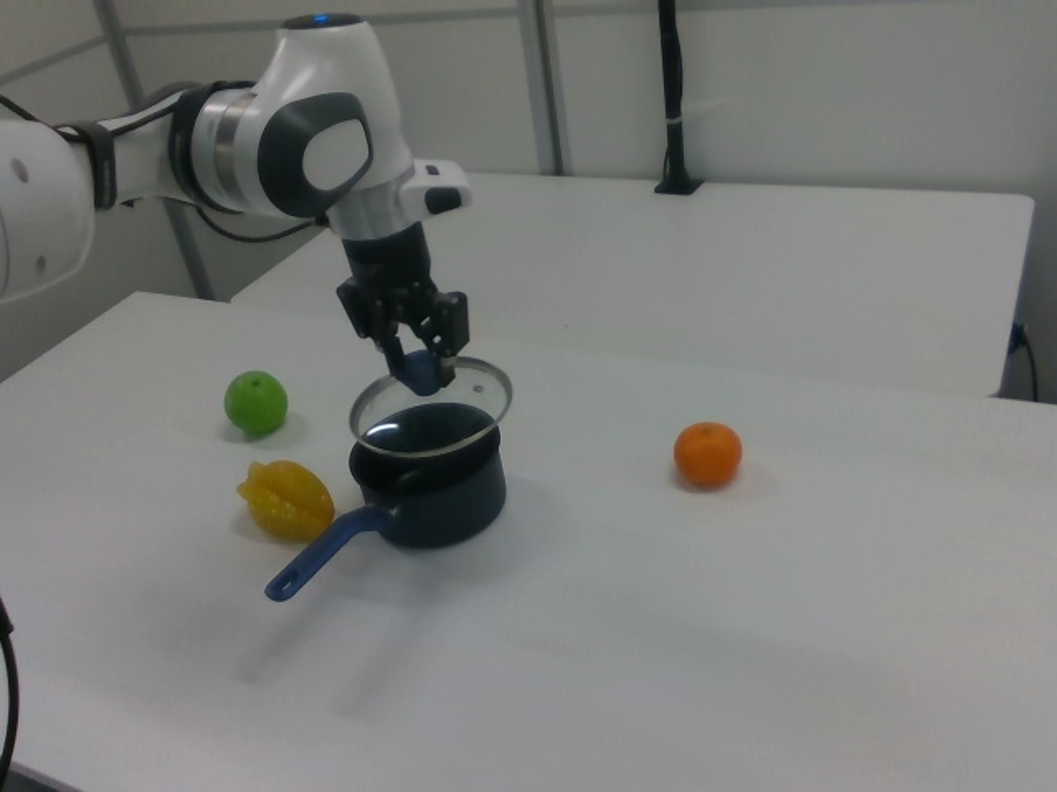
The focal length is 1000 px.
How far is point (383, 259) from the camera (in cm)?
89.5
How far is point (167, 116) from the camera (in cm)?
79.1
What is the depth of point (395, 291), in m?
0.941
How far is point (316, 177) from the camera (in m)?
0.766
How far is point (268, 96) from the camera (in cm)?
75.9
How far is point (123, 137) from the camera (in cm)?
76.0
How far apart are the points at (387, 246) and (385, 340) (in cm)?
13.7
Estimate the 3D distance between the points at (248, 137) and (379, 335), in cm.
28.5
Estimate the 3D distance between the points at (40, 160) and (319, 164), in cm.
22.3
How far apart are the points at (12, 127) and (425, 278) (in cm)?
39.8
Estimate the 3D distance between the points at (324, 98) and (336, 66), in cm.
3.0
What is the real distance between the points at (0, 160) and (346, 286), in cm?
43.1
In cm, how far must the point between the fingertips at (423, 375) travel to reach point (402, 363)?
2.9
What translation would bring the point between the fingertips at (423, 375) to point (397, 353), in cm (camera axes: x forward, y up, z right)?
0.3, 2.2, -2.7
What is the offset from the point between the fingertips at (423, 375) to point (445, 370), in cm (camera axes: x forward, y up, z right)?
-3.4, 0.4, 2.5
